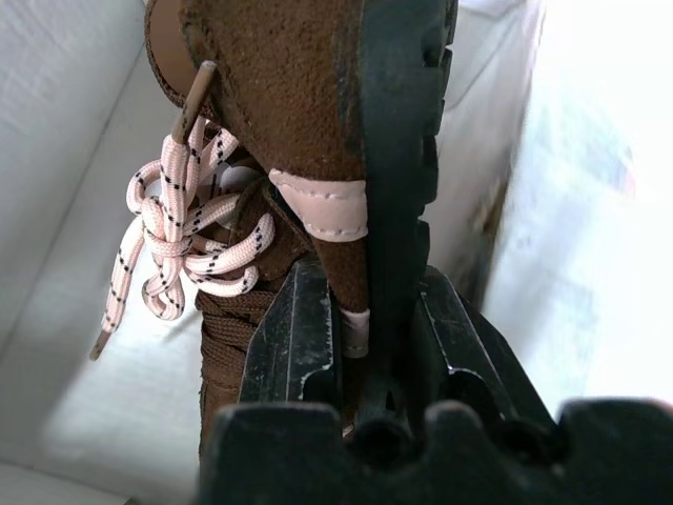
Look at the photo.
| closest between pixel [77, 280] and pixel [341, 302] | pixel [341, 302] |
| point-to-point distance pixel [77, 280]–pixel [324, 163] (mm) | 169 |
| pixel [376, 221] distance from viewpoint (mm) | 64 |
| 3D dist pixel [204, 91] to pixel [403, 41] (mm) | 35 |
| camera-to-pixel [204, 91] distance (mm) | 72 |
